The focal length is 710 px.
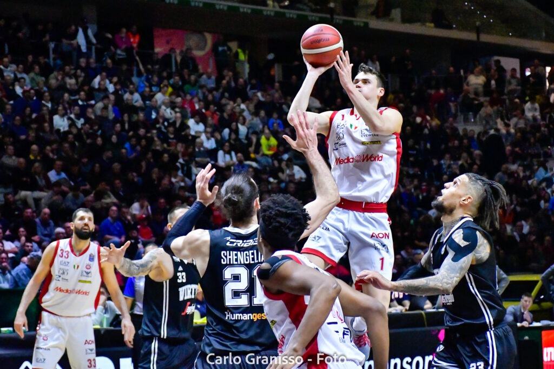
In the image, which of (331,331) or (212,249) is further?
(212,249)

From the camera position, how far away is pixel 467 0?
2294 centimetres

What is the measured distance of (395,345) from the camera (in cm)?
884

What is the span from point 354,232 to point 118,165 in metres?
8.27

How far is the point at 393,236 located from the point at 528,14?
12.7 m

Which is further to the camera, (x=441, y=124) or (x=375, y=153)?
(x=441, y=124)

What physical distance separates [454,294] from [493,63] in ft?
61.2

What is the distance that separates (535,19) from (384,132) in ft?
67.3

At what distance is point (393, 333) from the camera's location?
348 inches

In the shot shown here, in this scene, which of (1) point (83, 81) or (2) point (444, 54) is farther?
(2) point (444, 54)

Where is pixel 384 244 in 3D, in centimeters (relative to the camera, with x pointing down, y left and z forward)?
(49, -87, 574)

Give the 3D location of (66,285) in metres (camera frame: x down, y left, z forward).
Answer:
(1.13, 2.35, 7.89)

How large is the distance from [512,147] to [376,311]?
16463mm

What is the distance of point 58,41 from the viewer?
52.3 feet

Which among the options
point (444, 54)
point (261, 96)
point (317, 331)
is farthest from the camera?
point (444, 54)

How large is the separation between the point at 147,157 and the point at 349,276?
4535mm

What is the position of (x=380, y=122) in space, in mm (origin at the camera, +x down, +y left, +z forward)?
(-478, -800, 5465)

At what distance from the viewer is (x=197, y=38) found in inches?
835

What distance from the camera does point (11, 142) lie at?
12727 millimetres

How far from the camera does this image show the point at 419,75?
23.1m

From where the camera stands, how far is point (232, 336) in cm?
459

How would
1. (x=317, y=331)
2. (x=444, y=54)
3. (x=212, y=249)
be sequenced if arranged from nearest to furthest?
(x=317, y=331) < (x=212, y=249) < (x=444, y=54)

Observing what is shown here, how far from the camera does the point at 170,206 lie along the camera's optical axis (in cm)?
1320
